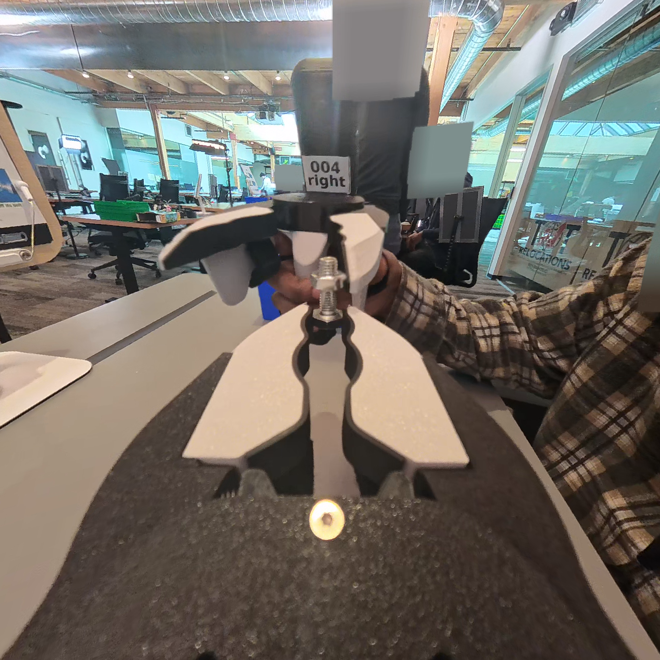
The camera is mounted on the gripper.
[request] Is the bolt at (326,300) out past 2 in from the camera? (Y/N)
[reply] Y.
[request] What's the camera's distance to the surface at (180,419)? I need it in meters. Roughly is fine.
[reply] 0.07 m.
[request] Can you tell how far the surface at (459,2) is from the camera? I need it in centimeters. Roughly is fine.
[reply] 256 cm.
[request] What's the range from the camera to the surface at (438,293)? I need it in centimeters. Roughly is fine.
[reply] 31 cm.
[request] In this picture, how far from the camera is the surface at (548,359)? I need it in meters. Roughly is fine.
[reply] 0.31 m.
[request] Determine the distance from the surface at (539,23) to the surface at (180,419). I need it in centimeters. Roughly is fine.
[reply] 549 cm.
